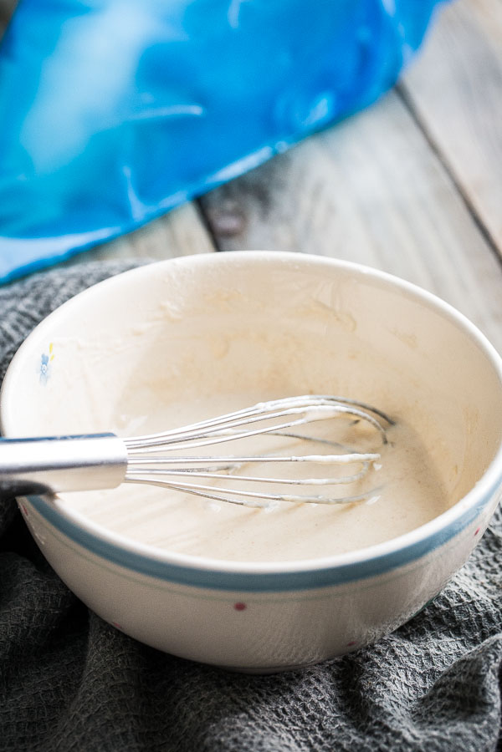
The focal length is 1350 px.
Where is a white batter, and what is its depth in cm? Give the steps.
Pixel: (277, 520)
Endpoints: (73, 503), (444, 493)
Size in the image = √((444 − 73)² + (503 − 493)²) = 371 px
True size ≈ 13.0 cm
Distance = focal length × true size / size in the image = 1350 × 13.0 / 371 = 47.3 cm
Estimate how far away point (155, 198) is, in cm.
67.1
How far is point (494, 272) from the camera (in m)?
0.645
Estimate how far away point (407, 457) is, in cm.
49.7
